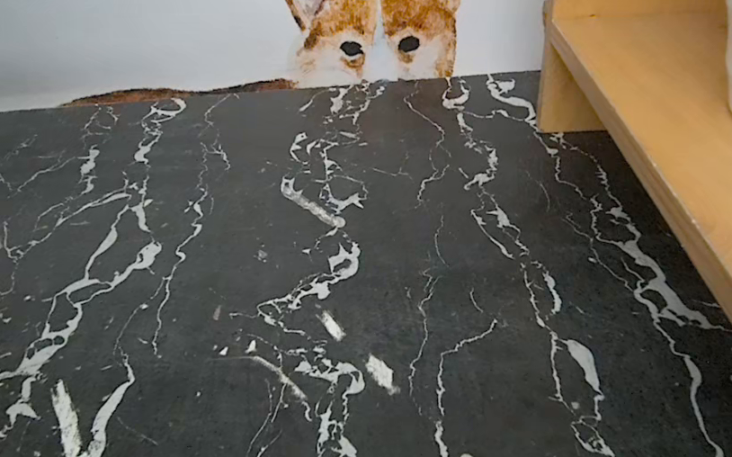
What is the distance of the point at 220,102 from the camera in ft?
1.530

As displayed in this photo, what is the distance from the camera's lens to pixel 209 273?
0.316 m

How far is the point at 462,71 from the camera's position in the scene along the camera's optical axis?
0.511m

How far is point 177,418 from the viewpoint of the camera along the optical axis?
9.86 inches

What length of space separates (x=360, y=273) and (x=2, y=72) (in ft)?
1.218

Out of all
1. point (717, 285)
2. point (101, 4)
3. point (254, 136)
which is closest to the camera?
point (717, 285)

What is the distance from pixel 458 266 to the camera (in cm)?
30.6

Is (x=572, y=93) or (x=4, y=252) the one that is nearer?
(x=4, y=252)

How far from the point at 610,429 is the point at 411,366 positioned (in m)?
0.083

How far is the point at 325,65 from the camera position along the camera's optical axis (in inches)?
19.86

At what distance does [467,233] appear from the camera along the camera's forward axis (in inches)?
12.84

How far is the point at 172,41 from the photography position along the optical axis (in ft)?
1.611

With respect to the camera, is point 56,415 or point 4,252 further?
point 4,252

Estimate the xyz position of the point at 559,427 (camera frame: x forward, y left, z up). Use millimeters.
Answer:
(231, -76, -72)

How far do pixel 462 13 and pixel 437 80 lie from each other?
5.9cm

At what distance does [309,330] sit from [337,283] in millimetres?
31

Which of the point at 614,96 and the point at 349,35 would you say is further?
the point at 349,35

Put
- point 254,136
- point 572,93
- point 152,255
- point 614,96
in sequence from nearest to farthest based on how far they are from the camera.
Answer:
1. point 614,96
2. point 152,255
3. point 572,93
4. point 254,136

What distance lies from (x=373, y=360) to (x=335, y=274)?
57 mm

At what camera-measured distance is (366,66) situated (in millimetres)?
506

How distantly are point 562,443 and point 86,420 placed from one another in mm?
188

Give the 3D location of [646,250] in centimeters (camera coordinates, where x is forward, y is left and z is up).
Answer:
(30.5, -14.6, -1.0)

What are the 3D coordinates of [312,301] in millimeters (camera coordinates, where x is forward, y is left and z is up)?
(295, 25, -33)
